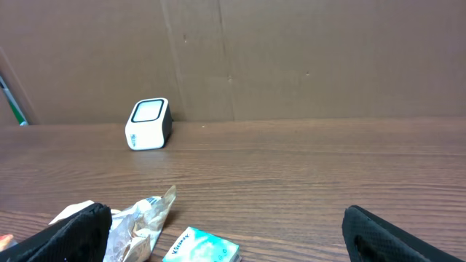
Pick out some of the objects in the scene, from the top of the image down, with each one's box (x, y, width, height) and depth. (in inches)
1. green and white object: [0, 76, 28, 50]; 35.3 in
2. white cube device: [125, 98, 48, 53]; 21.2 in
3. clear plastic wrapper: [50, 186, 126, 76]; 12.0 in

